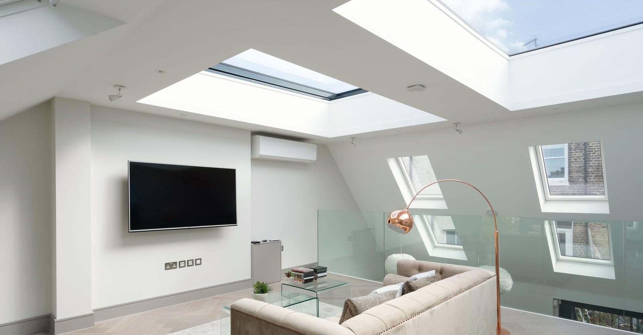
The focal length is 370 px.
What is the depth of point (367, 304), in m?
2.312
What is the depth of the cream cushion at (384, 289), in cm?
281.4
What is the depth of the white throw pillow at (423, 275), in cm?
320.7
